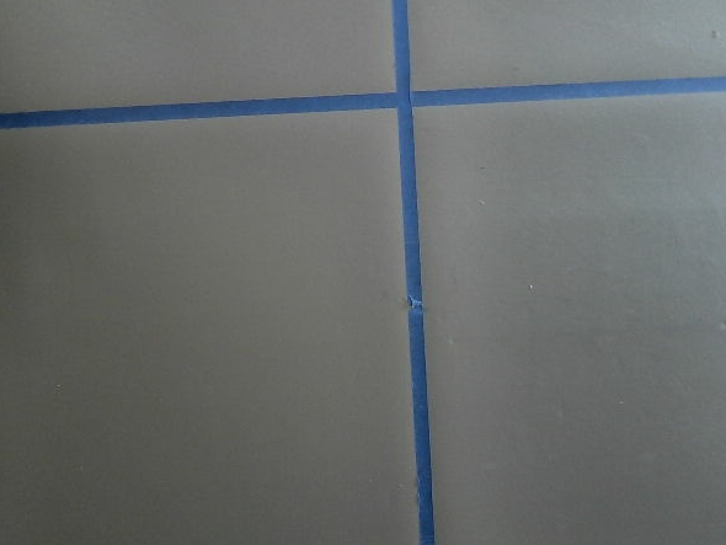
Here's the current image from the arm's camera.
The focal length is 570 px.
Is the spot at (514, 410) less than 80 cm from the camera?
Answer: Yes
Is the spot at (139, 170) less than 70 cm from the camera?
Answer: Yes
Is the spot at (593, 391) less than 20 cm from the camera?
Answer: No
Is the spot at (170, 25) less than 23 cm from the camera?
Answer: No
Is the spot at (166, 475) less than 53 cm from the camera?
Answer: Yes
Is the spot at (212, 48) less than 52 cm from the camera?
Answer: Yes
